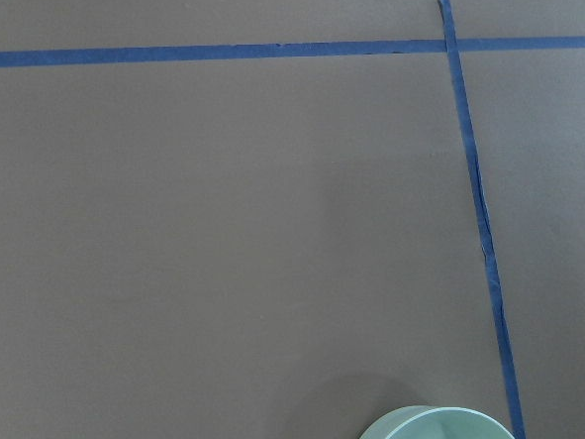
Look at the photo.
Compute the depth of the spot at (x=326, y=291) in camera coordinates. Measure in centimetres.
Roughly 30.4 cm.

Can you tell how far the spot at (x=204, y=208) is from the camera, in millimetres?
Roughly 291 mm.

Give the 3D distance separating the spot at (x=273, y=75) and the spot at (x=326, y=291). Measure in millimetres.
Roughly 149 mm.

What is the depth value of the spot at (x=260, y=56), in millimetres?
Roughly 311 mm.

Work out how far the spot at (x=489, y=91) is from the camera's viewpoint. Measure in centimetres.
Roughly 35.0 cm.

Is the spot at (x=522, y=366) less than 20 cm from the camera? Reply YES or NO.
NO.

